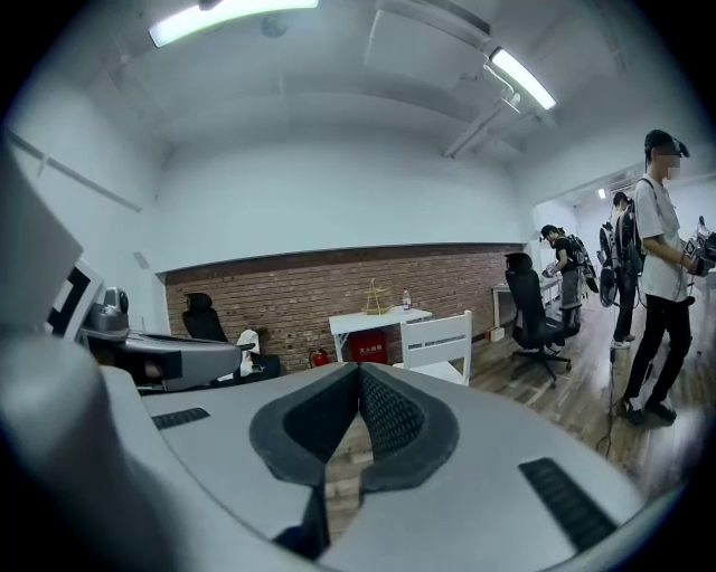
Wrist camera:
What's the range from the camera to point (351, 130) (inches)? About 65.8 in.
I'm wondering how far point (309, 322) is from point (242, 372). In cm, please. I'd say 77.3 cm.
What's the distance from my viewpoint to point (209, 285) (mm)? Looks like 1467 mm.
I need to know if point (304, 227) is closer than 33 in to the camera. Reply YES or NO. NO.
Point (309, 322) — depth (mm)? It's 1661 mm away.
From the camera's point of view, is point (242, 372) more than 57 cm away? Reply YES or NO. YES.
